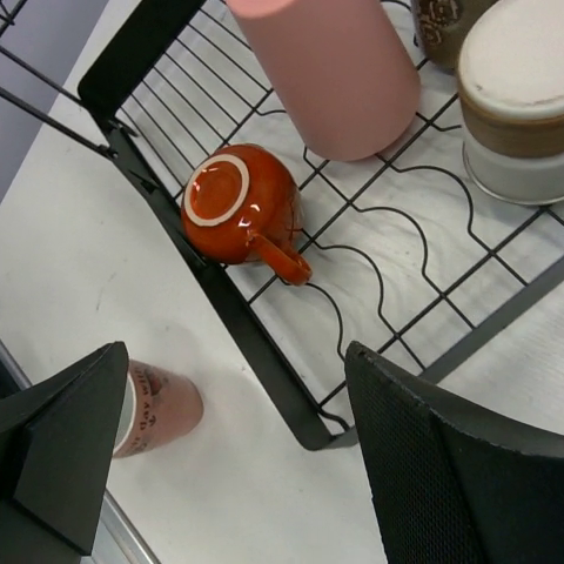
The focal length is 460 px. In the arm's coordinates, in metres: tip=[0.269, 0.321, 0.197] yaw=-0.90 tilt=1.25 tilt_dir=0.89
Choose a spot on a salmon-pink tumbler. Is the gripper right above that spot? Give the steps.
Salmon-pink tumbler: pixel (334, 58)
Spot straight below the gripper: (389, 389)
Offset right in the image ~ 0.020 m, after correcting for the viewing angle (in raw pixels, the point is left of the landing spot)
Offset up in the image ~ 0.158 m
Image right, in the arm's axes = (cos(yaw), sin(yaw)) = (cos(-0.90), sin(-0.90)) = (0.622, -0.783)
Image up, in the arm's axes = (-sin(yaw), cos(yaw)) = (0.783, 0.622)
Move = offset right * image right + offset up * image up = 0.020 * (0.622, -0.783) + 0.158 * (0.783, 0.622) = (0.136, 0.083) m
New position = tip + move = (0.269, 0.321) + (0.136, 0.083) = (0.405, 0.404) m
Distance to move = sqrt(0.136**2 + 0.083**2) = 0.159 m
Lined up (within 0.02 m)? 0.159 >= 0.02, so no
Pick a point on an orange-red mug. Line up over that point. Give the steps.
Orange-red mug: pixel (242, 216)
Spot straight below the gripper: (389, 389)
Offset right in the image ~ -0.057 m
Offset up in the image ~ 0.100 m
Image right, in the arm's axes = (cos(yaw), sin(yaw)) = (cos(-0.90), sin(-0.90)) = (0.622, -0.783)
Image up, in the arm's axes = (-sin(yaw), cos(yaw)) = (0.783, 0.622)
Move = offset right * image right + offset up * image up = -0.057 * (0.622, -0.783) + 0.100 * (0.783, 0.622) = (0.043, 0.107) m
New position = tip + move = (0.269, 0.321) + (0.043, 0.107) = (0.312, 0.428) m
Distance to move = sqrt(0.043**2 + 0.107**2) = 0.115 m
Already lined up (within 0.02 m)? 0.115 >= 0.02, so no
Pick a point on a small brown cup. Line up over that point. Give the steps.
Small brown cup: pixel (163, 408)
Spot straight below the gripper: (389, 389)
Offset right in the image ~ -0.138 m
Offset up in the image ~ -0.012 m
Image right, in the arm's axes = (cos(yaw), sin(yaw)) = (cos(-0.90), sin(-0.90)) = (0.622, -0.783)
Image up, in the arm's axes = (-sin(yaw), cos(yaw)) = (0.783, 0.622)
Move = offset right * image right + offset up * image up = -0.138 * (0.622, -0.783) + (-0.012) * (0.783, 0.622) = (-0.095, 0.101) m
New position = tip + move = (0.269, 0.321) + (-0.095, 0.101) = (0.174, 0.422) m
Distance to move = sqrt((-0.095)**2 + 0.101**2) = 0.139 m
Already lined up (within 0.02 m)? 0.139 >= 0.02, so no
